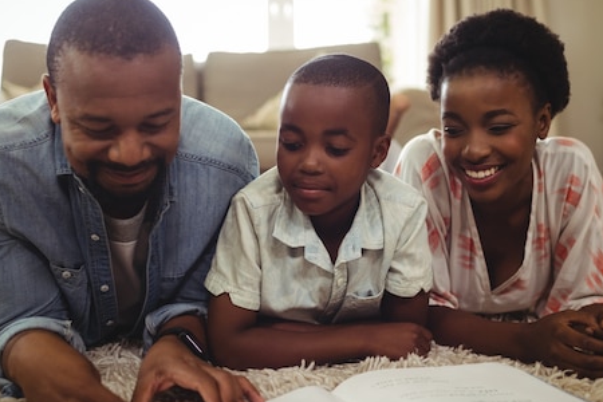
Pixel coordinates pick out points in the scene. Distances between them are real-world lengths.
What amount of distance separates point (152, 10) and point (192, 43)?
332 cm

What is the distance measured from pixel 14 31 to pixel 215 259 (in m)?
3.45

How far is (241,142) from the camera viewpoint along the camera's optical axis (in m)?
1.16

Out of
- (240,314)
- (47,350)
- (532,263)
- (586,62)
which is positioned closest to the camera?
(47,350)

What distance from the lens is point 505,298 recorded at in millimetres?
1249

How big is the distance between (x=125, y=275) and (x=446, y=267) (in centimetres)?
60

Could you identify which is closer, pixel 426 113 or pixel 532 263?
pixel 532 263

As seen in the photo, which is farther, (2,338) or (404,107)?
(404,107)

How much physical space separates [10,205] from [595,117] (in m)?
4.22

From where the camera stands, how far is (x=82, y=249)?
3.30 feet

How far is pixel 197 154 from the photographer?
106 centimetres

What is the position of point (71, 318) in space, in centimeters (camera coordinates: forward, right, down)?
(106, -38, 19)

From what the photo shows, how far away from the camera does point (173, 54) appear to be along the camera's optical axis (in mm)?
873

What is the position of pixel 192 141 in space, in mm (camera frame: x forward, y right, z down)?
(1073, -185, -101)

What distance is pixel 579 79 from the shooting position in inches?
170

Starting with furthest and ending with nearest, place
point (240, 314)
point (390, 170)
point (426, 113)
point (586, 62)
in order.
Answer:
point (586, 62), point (426, 113), point (390, 170), point (240, 314)

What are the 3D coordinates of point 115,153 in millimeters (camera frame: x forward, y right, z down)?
(836, -245, -63)

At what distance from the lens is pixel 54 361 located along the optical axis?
0.81 meters

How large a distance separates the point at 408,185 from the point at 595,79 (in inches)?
149

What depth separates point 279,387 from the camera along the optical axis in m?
0.89

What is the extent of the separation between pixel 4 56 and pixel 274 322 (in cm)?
238

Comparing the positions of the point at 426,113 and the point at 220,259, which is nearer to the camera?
the point at 220,259

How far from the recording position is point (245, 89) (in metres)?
3.04
